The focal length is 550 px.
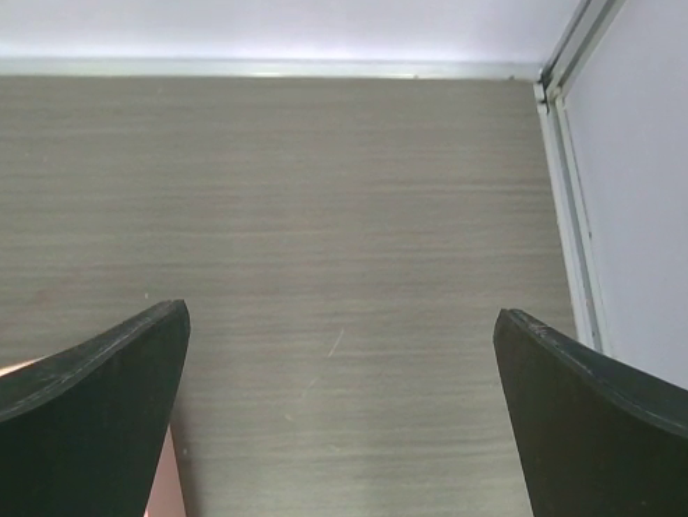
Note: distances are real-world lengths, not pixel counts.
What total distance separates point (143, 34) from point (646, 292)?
59.0cm

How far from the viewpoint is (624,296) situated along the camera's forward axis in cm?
52.3

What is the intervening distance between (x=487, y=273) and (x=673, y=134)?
20.5cm

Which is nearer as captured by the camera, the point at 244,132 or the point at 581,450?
the point at 581,450

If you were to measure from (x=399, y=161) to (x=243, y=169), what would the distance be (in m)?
0.170

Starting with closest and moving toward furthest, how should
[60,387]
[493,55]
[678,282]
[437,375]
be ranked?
[60,387]
[678,282]
[437,375]
[493,55]

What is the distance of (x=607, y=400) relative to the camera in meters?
0.085

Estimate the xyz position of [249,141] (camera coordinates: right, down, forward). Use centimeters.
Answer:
(-10.4, -12.9, 60.2)

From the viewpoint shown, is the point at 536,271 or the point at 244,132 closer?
the point at 536,271

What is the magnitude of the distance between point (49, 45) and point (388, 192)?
427 millimetres

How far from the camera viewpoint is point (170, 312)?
14.0cm

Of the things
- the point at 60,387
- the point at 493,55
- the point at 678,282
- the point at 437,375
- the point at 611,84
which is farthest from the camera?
the point at 493,55

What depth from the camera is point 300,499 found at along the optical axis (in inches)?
18.62

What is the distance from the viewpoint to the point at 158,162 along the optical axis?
0.589 m

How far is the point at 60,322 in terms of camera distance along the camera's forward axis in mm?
522

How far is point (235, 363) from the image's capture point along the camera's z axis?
514mm

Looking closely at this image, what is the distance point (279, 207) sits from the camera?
57.5cm

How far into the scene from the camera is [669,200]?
46.3 cm

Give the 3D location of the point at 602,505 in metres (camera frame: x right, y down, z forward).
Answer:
(0.042, 0.040, 0.088)

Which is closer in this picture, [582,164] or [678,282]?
[678,282]

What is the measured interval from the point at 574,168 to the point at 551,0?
0.595ft

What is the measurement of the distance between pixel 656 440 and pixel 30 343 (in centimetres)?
55.9

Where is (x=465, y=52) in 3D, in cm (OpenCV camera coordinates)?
(14.5, -24.6, 64.8)
